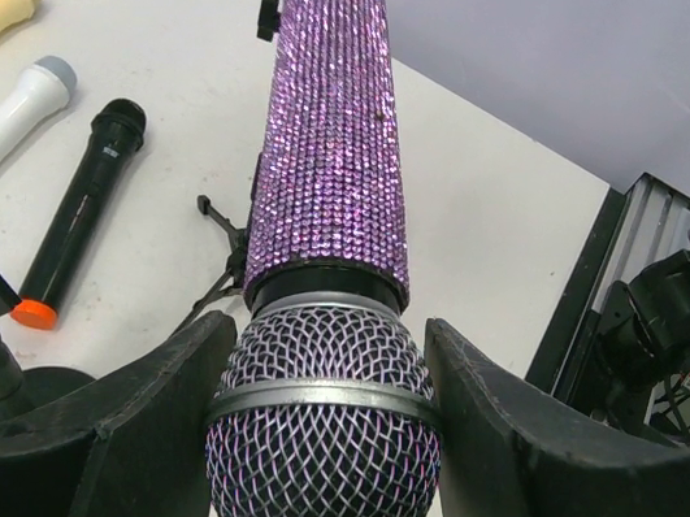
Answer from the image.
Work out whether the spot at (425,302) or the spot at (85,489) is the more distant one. the spot at (425,302)
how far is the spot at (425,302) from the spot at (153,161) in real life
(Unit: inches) 12.2 inches
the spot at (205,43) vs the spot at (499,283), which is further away the spot at (205,43)
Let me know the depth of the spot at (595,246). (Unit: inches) 25.7 inches
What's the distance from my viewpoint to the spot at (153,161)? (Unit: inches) 22.6 inches
